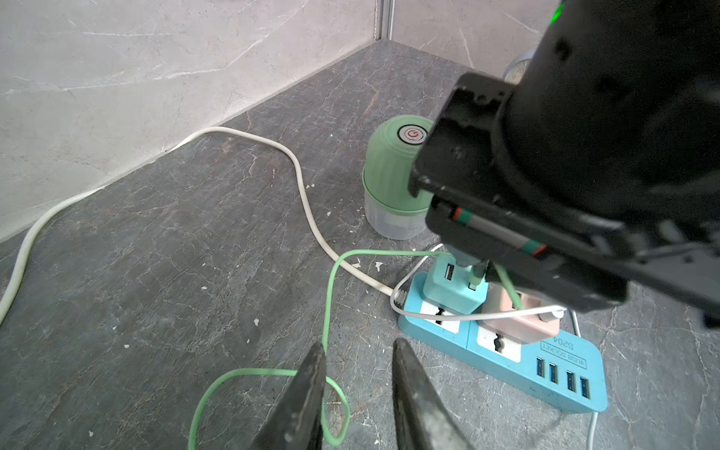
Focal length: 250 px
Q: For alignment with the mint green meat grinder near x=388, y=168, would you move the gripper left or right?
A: right
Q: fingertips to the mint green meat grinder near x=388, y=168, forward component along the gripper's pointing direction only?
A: roughly 15.4 centimeters
